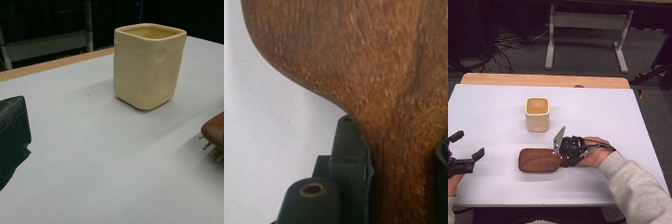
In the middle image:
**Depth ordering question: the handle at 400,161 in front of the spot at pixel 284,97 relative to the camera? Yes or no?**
Yes.

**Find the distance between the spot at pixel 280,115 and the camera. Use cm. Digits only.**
11.3

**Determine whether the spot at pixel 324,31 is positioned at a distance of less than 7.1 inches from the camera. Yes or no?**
Yes.

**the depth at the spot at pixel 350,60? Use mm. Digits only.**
74

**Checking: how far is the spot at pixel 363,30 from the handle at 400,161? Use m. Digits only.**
0.032

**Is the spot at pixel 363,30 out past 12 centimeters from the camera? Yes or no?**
No.

